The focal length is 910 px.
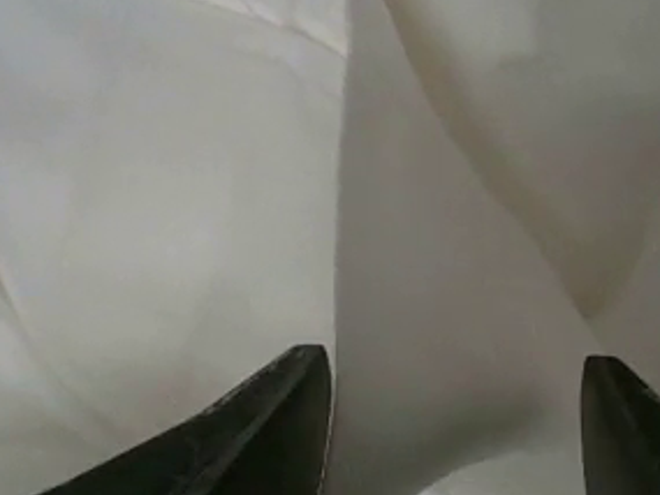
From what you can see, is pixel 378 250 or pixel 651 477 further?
pixel 378 250

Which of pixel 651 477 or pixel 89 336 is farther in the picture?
pixel 89 336

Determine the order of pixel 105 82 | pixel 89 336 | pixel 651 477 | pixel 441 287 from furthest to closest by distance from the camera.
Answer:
pixel 89 336
pixel 105 82
pixel 441 287
pixel 651 477

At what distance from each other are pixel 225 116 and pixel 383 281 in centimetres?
6.0

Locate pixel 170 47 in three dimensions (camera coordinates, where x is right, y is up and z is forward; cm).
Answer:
(-3.5, 4.5, 21.5)

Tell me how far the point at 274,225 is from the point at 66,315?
0.094m

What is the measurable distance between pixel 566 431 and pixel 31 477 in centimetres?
22.9

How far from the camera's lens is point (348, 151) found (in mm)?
194

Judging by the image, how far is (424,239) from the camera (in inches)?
7.41

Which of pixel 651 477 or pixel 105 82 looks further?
pixel 105 82

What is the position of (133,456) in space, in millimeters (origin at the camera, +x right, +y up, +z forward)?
(-21, -22, 101)

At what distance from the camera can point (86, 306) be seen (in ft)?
0.931

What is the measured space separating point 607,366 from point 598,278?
0.070m

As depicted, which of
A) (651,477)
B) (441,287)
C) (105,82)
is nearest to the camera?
(651,477)

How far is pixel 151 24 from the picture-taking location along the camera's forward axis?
0.213 m

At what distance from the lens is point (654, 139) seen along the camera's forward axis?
17.2 cm

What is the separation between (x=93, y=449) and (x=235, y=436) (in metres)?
0.242

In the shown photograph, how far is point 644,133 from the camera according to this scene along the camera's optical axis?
0.172 metres

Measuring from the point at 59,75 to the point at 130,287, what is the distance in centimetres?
6.5

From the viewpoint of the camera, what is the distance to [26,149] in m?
0.257

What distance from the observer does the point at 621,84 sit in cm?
16.9

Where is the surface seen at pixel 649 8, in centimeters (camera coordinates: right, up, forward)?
(5.8, 4.4, 15.9)

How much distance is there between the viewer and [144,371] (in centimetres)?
29.0
